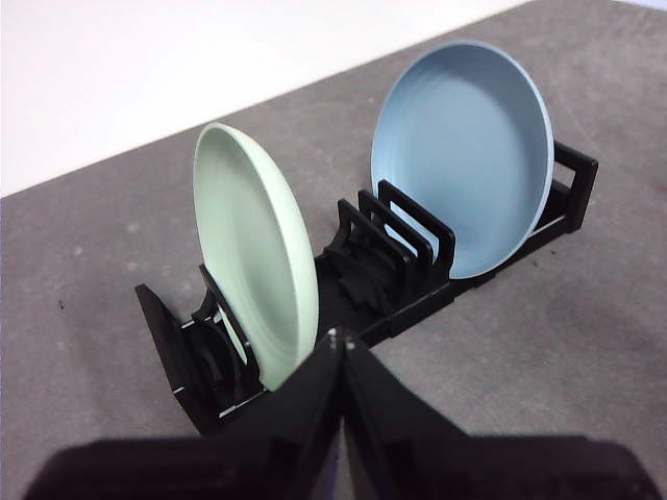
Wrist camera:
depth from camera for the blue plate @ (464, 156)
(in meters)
About 0.425m.
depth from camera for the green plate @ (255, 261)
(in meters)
About 0.386m.
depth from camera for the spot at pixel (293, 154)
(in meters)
About 0.641m.
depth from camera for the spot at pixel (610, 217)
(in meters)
About 0.480m.
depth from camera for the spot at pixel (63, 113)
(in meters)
About 0.632m.
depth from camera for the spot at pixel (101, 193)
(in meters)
About 0.633m.
